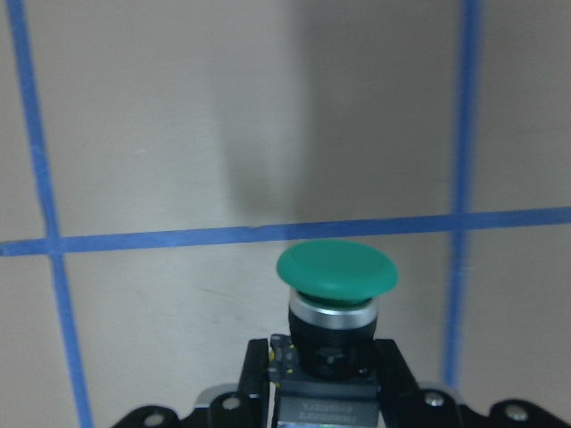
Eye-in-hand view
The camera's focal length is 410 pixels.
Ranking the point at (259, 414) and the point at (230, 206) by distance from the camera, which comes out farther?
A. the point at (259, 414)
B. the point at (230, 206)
B
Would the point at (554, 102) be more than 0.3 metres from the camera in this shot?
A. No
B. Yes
A
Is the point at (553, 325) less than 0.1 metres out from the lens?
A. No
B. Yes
A
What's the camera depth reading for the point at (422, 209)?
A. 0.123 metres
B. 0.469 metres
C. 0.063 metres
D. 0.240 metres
D
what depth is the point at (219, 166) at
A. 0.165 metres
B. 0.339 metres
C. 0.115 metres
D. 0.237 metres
D
